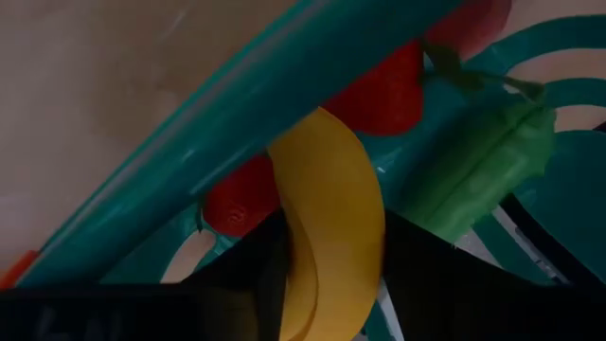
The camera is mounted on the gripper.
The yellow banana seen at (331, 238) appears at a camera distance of 3 inches.
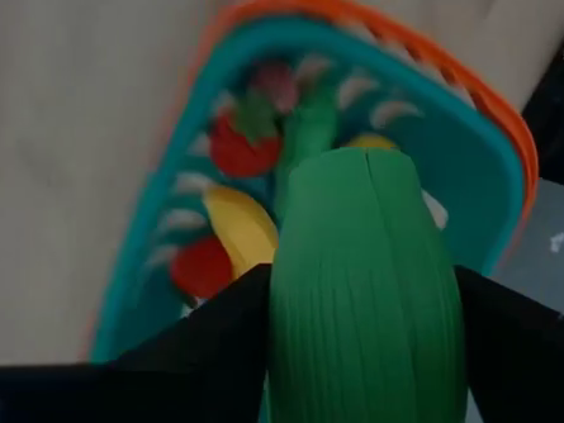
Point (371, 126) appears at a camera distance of 9 inches.
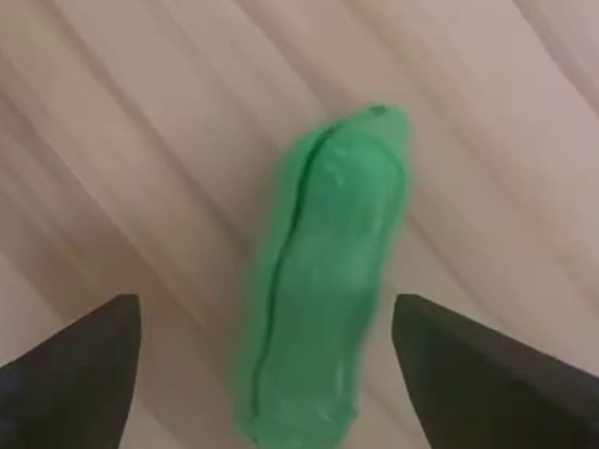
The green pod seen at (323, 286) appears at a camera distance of 5 inches.
